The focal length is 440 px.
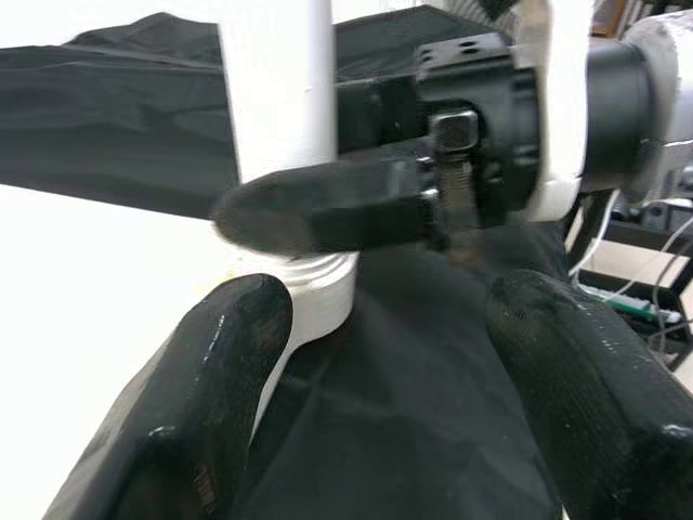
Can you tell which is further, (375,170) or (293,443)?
(293,443)

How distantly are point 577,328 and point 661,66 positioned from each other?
0.287 ft

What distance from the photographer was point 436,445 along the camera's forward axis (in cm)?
17.7

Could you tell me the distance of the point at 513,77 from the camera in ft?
0.375

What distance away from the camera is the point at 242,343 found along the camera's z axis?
7.3 cm

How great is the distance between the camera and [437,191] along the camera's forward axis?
0.113 meters

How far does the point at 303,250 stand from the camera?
0.129 meters

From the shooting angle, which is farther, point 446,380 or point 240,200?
point 446,380

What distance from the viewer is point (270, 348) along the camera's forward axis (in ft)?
0.286

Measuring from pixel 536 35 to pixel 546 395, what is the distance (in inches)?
3.46

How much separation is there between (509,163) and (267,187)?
6.6 cm

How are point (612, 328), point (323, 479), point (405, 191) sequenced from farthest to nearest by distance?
point (323, 479)
point (405, 191)
point (612, 328)

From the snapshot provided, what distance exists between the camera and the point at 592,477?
62mm

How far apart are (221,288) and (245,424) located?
0.096 ft

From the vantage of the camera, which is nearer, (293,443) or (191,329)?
(191,329)

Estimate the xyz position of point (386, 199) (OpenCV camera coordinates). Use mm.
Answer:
(9, -16, 110)

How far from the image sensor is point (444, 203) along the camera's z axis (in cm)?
11.4

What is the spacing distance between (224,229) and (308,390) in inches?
3.70

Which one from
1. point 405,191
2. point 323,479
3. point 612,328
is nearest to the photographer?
point 612,328

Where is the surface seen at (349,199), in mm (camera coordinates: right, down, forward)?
(0, -16, 113)

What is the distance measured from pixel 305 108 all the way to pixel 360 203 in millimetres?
35

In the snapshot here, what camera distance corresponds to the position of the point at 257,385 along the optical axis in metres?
0.078

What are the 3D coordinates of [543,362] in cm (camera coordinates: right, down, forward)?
(3.2, 1.7, 7.3)
